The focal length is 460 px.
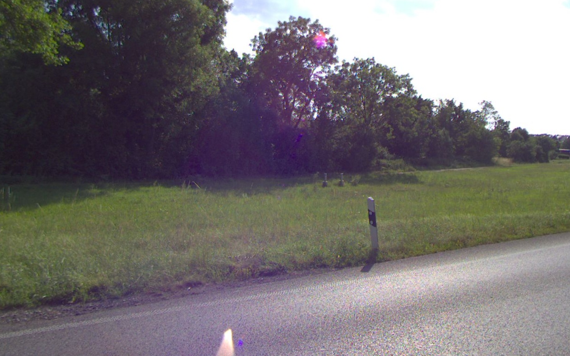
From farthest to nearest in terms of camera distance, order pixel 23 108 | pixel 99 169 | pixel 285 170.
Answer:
pixel 285 170 > pixel 99 169 > pixel 23 108

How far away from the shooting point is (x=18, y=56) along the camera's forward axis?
2851 cm

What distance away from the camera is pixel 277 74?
42.1m

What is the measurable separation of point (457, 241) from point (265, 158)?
31988 millimetres

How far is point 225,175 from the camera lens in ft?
104

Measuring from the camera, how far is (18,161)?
26.6m

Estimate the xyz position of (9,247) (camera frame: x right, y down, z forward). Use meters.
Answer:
(-4.25, 1.02, 7.12)

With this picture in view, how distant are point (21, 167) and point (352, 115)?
41.4 meters

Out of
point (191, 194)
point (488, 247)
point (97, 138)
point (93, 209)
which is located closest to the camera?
point (488, 247)

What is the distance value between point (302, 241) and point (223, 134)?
29611mm

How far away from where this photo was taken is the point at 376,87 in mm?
51523

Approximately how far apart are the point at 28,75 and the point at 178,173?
33.9 feet

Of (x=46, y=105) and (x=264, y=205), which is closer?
(x=264, y=205)

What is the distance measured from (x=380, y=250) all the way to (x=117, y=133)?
86.5ft

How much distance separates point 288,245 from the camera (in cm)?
786

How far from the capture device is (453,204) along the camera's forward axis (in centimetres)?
2053

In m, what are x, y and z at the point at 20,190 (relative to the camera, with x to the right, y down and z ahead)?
(-11.88, 0.52, 20.68)

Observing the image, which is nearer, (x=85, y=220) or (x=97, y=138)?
(x=85, y=220)

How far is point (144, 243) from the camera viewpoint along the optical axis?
8.45 metres

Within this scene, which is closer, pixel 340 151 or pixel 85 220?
pixel 85 220

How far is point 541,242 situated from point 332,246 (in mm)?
4495

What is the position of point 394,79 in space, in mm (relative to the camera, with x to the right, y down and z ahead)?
(12469, -10717, 51636)

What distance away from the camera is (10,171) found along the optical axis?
87.7 feet
